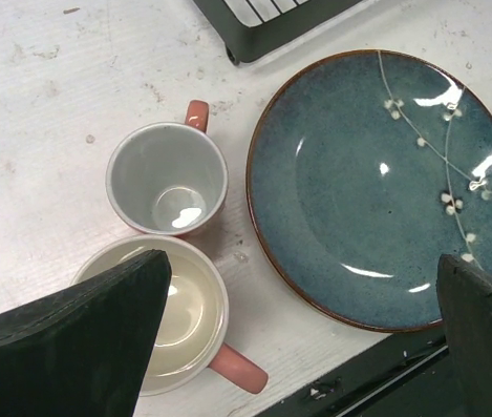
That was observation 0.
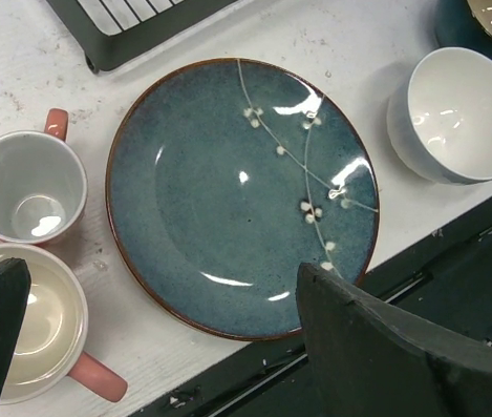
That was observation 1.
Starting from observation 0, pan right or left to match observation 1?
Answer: right
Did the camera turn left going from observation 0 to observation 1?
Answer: no
